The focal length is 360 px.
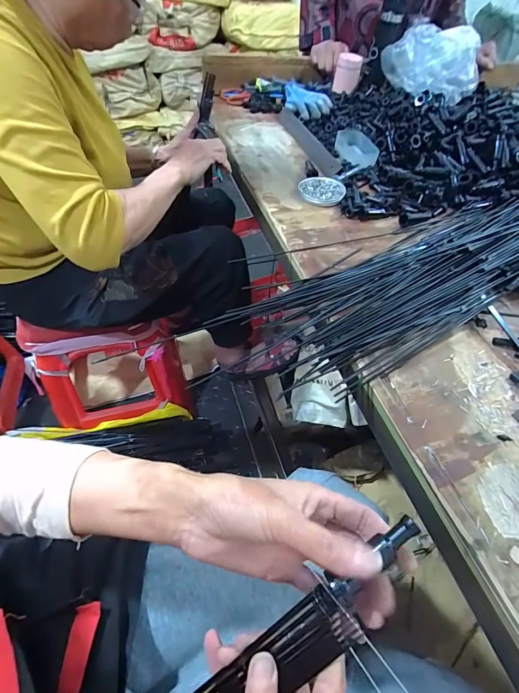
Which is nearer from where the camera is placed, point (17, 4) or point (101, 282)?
point (17, 4)

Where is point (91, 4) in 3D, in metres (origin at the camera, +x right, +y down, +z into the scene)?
(-0.237, -0.483, 0.503)

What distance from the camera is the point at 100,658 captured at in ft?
1.010

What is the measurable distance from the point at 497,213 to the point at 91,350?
887 mm

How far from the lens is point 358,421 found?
84.0cm

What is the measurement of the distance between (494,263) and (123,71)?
1.983 metres

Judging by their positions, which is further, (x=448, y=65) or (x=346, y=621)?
(x=448, y=65)

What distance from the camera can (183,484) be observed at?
0.242 m

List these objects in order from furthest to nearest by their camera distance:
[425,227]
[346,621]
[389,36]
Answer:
[389,36] > [425,227] > [346,621]

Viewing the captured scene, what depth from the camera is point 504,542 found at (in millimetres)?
326

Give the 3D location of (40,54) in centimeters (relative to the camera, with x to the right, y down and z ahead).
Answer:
(-28.9, -38.4, 46.9)

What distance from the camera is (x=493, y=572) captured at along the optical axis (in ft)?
1.018

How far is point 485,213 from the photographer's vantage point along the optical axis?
0.649 metres

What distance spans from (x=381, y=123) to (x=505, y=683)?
1303 mm

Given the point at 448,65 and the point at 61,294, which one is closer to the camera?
the point at 61,294

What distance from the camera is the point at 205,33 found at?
5.509 ft

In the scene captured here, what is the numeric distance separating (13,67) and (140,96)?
5.706 ft

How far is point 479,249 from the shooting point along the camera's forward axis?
53.7 cm

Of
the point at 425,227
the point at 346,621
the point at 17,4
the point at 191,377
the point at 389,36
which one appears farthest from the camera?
the point at 191,377

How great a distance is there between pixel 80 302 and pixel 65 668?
54.2 centimetres

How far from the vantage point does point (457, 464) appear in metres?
0.371

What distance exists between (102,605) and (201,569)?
0.095 m

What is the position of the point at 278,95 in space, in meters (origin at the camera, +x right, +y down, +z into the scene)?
(0.052, -0.676, 0.963)
